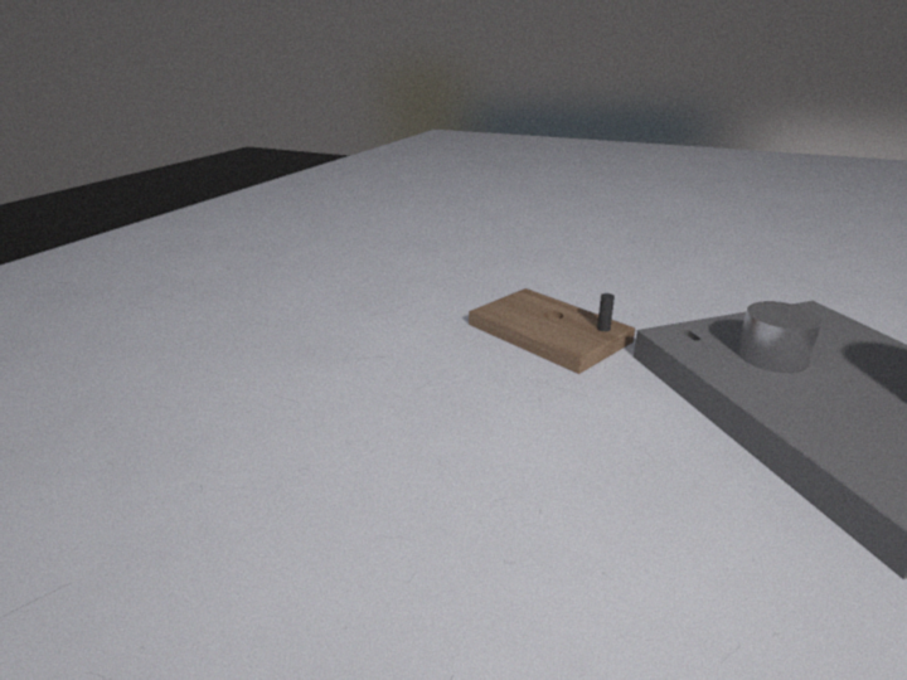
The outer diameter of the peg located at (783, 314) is 0.032 metres.
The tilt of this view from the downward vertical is 63 degrees.
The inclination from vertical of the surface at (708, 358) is 90 degrees.
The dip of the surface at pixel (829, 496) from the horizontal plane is 90 degrees.
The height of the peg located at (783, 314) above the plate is 0.023 metres.
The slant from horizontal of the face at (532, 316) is 0 degrees.
